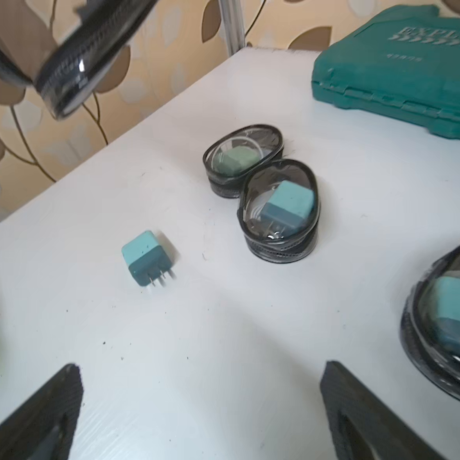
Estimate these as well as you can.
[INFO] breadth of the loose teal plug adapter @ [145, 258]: 4 centimetres
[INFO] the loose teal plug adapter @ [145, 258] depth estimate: 27 centimetres
